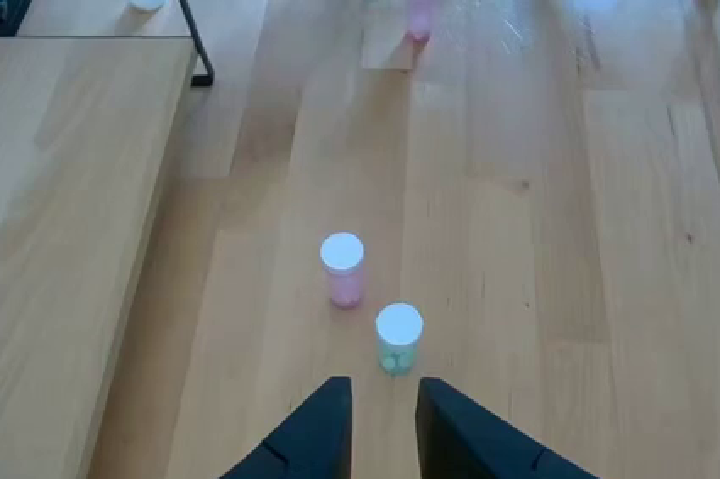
Please report the distance between the fingertips and the small pink medicine bottle @ (x=341, y=247).
A. 23.5cm
B. 41.2cm
C. 72.2cm
A
